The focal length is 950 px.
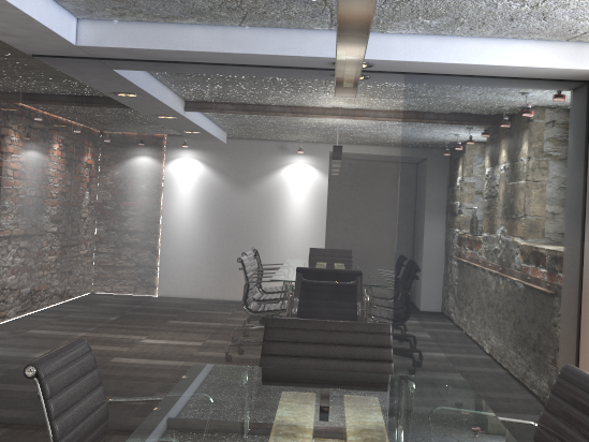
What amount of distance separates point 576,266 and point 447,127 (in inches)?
39.9

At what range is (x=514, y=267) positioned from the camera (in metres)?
5.10

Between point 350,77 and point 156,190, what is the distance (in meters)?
2.65

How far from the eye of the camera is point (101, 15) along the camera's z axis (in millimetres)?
4683

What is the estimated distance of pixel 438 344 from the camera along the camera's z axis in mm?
5119

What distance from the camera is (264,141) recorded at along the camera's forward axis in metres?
5.17

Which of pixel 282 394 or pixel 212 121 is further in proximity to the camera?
pixel 212 121

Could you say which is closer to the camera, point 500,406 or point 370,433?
point 370,433

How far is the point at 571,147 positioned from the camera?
16.7 ft

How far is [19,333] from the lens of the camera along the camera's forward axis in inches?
206

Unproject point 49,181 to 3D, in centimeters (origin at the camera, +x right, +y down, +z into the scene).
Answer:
(-134, -22, 522)

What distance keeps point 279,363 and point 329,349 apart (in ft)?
0.63

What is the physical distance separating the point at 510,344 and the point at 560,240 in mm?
619

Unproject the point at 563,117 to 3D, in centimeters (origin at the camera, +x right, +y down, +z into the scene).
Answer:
(145, -56, 508)

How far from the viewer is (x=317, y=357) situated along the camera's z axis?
11.5 feet

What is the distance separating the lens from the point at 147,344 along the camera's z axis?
17.1 ft

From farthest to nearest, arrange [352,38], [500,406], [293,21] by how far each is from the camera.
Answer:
[500,406], [293,21], [352,38]

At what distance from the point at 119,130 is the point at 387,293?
171cm

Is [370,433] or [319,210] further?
[319,210]

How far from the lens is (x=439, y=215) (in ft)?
16.8

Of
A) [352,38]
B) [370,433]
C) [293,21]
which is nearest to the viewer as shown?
[352,38]

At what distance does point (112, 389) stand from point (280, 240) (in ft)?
4.01

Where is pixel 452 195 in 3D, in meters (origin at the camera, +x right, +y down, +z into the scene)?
(0.85, -0.14, 5.11)
